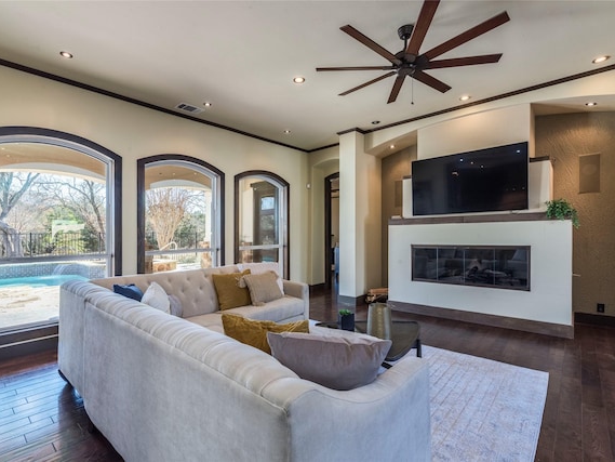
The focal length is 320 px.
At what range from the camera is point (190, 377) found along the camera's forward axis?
1193 mm

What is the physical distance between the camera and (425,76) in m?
3.17

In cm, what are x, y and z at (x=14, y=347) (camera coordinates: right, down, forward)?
(-308, 123, 338)

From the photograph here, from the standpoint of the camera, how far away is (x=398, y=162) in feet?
20.6

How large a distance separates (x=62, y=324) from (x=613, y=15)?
5361 mm

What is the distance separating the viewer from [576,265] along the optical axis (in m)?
4.53

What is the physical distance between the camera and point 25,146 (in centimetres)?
359

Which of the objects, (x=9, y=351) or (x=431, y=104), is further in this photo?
(x=431, y=104)

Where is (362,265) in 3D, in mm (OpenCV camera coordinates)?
(994, 625, 5864)

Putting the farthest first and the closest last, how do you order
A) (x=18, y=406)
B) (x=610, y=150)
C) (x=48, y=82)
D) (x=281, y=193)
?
1. (x=281, y=193)
2. (x=610, y=150)
3. (x=48, y=82)
4. (x=18, y=406)

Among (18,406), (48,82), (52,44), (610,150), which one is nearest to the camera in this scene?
(18,406)

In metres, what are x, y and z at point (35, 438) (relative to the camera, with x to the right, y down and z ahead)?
(-1.73, 1.32, 2.05)

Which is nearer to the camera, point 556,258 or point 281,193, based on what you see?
point 556,258

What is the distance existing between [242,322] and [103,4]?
2.75 metres

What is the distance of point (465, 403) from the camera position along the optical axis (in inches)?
95.9

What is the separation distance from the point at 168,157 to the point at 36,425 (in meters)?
3.50

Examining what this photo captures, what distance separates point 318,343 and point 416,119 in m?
4.91

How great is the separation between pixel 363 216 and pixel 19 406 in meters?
4.99

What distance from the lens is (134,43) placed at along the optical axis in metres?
3.06

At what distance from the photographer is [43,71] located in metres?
3.55

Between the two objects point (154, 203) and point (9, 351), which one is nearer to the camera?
point (9, 351)

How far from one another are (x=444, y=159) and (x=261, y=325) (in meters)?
4.33

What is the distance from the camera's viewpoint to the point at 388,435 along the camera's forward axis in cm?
118
